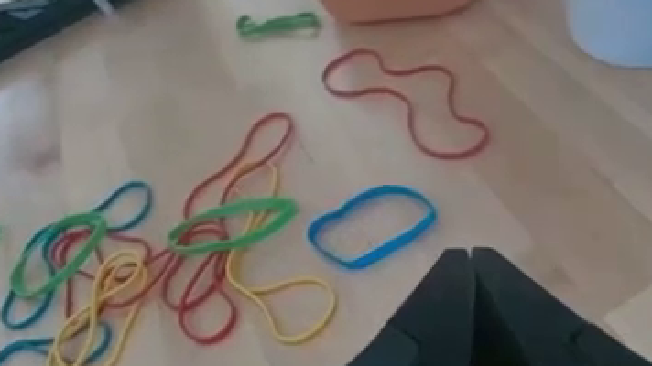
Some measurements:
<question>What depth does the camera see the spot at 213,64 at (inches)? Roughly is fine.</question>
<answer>19 inches</answer>
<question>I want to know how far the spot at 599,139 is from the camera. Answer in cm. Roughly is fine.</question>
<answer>29 centimeters</answer>
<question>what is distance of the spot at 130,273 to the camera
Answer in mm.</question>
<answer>365 millimeters</answer>
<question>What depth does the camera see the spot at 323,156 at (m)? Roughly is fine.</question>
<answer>0.37 meters</answer>
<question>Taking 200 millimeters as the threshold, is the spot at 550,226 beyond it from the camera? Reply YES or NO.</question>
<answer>YES</answer>
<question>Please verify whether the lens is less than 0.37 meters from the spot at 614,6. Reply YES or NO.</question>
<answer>YES</answer>
